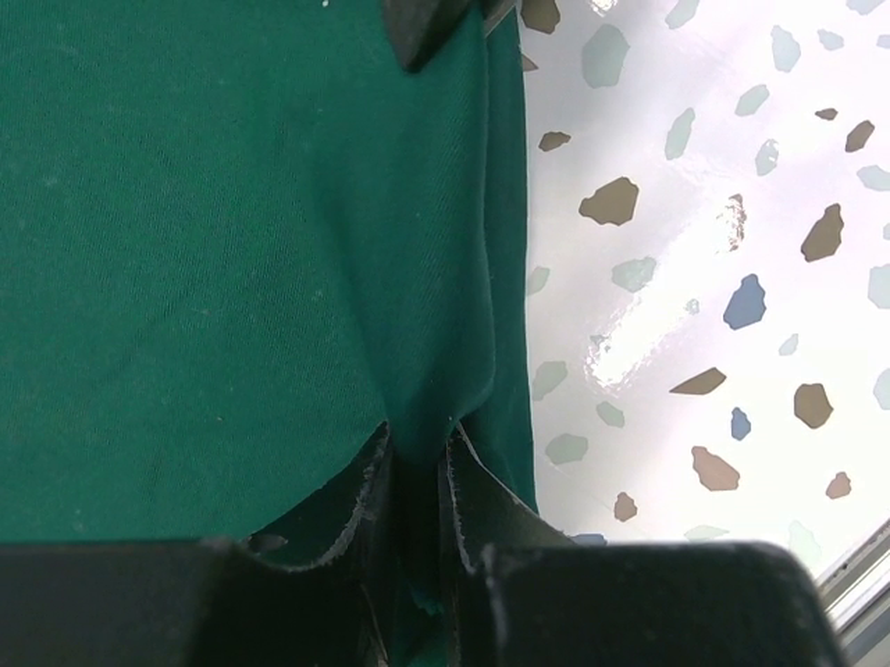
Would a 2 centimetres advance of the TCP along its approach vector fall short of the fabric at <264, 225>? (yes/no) yes
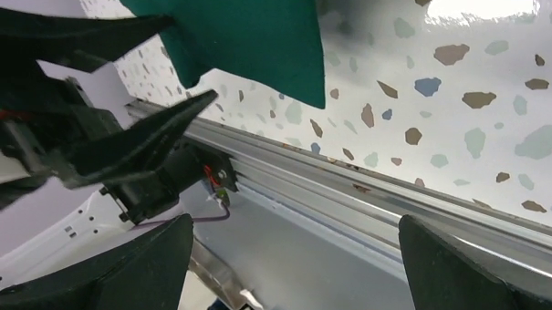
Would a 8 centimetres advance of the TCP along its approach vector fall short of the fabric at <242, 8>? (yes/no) yes
